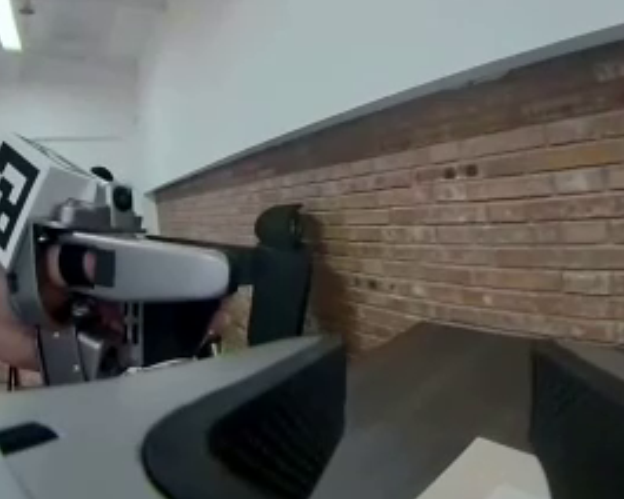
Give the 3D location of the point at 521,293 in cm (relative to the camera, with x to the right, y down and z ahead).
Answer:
(51.4, 13.2, 79.8)

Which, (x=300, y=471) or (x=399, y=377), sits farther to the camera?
(x=399, y=377)

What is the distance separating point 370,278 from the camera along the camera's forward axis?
4.241ft

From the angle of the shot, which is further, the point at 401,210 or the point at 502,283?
the point at 401,210

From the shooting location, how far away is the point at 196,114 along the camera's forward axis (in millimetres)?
2254

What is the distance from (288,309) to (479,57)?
1.08m

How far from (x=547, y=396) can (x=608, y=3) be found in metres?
0.69

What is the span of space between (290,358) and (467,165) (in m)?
0.90

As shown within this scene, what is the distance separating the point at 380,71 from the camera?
0.87 m

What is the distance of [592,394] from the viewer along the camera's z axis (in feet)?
0.20

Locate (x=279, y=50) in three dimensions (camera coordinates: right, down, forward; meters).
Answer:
(-0.170, -0.771, 1.302)

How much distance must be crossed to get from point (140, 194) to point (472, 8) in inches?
182.63

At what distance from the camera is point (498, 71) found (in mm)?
650

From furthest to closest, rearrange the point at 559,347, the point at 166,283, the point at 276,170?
the point at 276,170, the point at 166,283, the point at 559,347

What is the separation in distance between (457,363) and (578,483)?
2.636ft

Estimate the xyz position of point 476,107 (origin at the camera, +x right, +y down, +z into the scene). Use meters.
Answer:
(0.411, -0.362, 0.786)

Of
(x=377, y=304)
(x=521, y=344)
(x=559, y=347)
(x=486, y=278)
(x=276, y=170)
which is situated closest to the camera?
(x=559, y=347)

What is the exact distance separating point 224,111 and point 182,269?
1.83 meters

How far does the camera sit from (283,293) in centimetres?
142.3

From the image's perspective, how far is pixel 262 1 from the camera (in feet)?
4.51

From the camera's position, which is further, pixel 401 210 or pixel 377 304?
pixel 377 304

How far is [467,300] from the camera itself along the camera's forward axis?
94.7 cm

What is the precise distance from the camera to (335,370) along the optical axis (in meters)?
0.11
